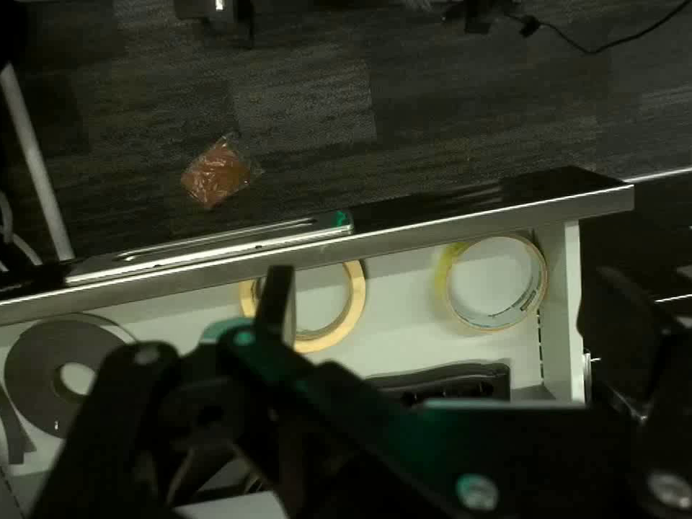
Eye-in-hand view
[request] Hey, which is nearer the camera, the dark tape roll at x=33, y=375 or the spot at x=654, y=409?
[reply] The spot at x=654, y=409.
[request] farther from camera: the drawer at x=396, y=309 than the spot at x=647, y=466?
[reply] Yes.
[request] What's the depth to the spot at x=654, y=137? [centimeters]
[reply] 129.1 cm.
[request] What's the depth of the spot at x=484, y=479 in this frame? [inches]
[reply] 2.7 in.
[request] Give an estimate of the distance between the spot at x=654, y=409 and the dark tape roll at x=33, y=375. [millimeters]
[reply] 494 mm.
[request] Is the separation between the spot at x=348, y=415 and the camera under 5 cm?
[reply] No.
